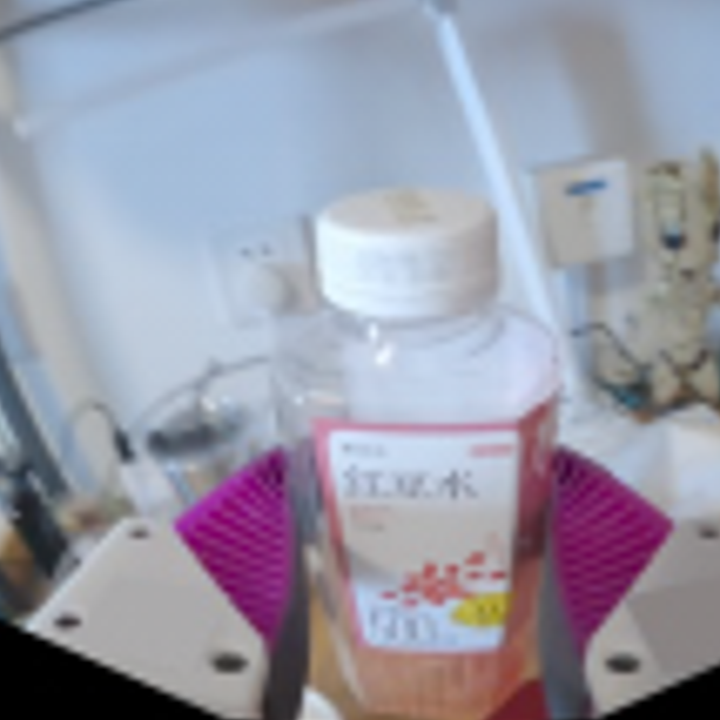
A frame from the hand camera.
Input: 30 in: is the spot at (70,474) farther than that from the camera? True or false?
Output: false
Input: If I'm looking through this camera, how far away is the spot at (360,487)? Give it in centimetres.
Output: Somewhere near 11.3 cm.
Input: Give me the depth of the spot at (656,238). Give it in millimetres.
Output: Its depth is about 371 mm.
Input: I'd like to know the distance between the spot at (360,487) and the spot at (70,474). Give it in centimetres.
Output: Around 56.3 cm.
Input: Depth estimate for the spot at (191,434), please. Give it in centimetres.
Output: 43.3 cm.
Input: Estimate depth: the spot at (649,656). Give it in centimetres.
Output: The spot at (649,656) sits about 7.0 cm away.
